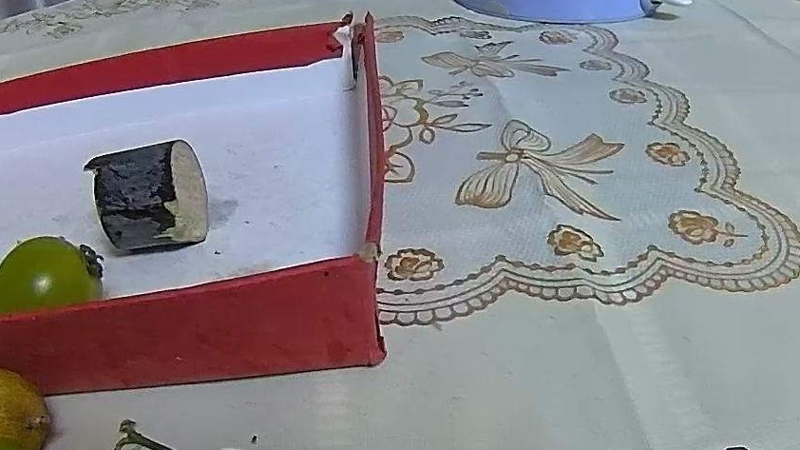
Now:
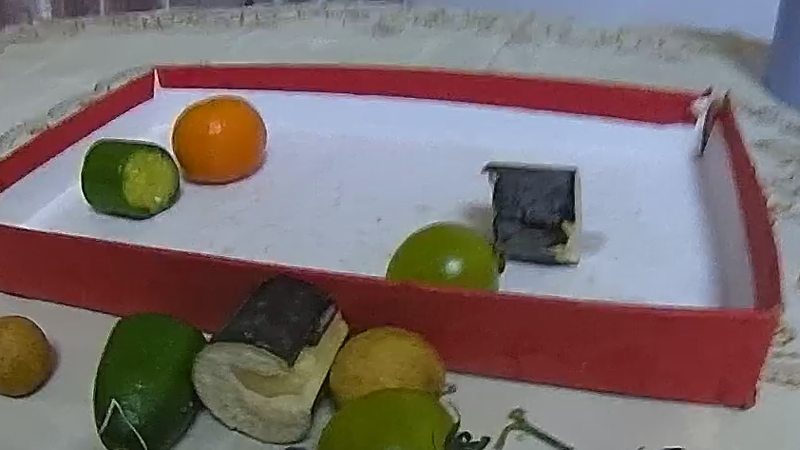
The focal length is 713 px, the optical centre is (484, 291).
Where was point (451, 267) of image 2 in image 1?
[41, 286]
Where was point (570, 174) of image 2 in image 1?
[166, 149]
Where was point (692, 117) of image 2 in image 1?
[336, 49]
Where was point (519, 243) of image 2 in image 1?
[132, 235]
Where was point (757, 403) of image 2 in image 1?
[389, 354]
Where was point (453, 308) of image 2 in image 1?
[37, 332]
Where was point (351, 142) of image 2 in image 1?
[6, 163]
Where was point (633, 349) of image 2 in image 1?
[220, 331]
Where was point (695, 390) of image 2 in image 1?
[309, 357]
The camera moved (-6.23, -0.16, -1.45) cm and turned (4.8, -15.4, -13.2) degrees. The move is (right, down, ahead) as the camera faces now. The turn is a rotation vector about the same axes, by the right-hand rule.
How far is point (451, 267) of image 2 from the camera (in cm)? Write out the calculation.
Same point in image 1: (41, 286)
Lens distortion: too large to triangulate
Estimated depth: about 21.0 cm
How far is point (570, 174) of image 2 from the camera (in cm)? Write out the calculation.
Same point in image 1: (166, 149)
Lens distortion: too large to triangulate
Estimated depth: about 25.0 cm
